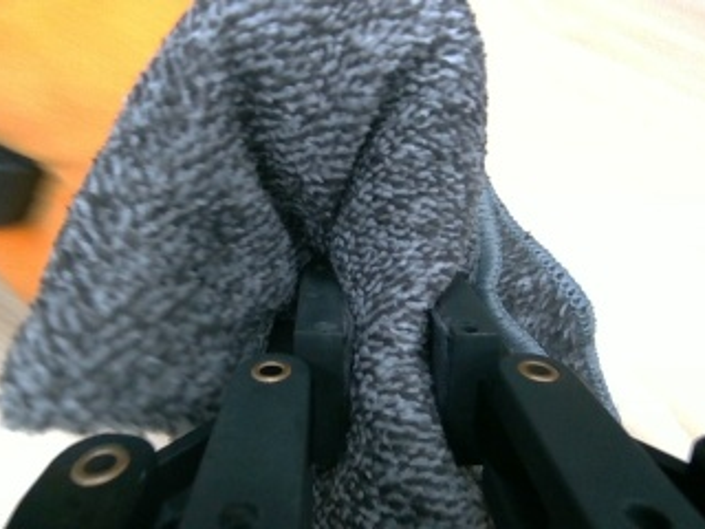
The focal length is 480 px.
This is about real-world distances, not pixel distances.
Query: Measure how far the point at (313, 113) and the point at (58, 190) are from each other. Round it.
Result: 2 inches
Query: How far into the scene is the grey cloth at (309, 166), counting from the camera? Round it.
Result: 3 inches
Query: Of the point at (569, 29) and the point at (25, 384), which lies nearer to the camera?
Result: the point at (25, 384)
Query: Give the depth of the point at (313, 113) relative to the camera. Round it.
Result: 3 inches
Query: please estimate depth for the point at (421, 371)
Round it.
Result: 3 inches
